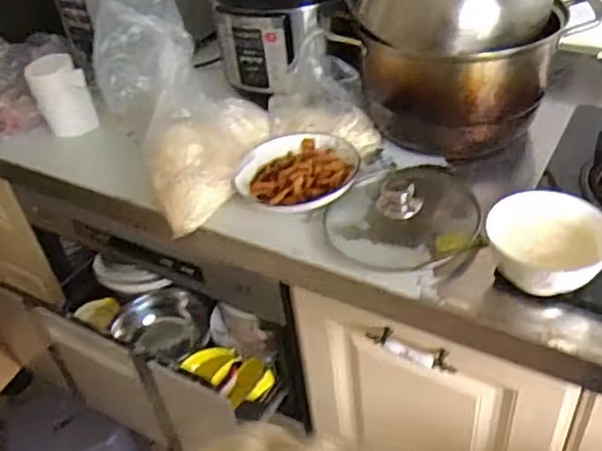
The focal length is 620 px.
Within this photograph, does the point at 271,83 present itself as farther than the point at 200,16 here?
No

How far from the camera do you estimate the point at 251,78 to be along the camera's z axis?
37.96 inches

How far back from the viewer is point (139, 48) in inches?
31.06

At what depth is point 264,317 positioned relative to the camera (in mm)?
1120

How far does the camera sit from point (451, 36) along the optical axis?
80.5cm

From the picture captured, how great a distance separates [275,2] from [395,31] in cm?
23.8

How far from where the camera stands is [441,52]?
0.812 m

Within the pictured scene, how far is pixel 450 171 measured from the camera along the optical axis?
0.897m

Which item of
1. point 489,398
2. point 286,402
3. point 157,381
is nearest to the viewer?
point 489,398

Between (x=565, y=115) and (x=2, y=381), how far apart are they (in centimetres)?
112.0

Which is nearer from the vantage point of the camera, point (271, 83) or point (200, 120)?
point (200, 120)

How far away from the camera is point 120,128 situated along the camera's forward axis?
104.0 centimetres

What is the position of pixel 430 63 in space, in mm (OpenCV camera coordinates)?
(171, -213, 819)

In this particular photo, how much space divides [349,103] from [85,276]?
662mm

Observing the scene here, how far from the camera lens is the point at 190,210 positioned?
0.828 m

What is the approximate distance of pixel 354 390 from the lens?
945mm

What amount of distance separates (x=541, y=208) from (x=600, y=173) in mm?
218

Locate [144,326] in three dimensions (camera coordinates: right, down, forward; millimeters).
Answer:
(-290, 186, 1153)

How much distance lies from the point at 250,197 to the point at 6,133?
46.0cm

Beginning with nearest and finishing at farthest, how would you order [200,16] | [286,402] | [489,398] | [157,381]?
[489,398], [157,381], [286,402], [200,16]

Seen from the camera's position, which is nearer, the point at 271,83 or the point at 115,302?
the point at 271,83

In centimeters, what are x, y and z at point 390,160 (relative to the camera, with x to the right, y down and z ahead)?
(13.0, -9.5, 90.8)

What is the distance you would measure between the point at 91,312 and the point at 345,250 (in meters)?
0.632
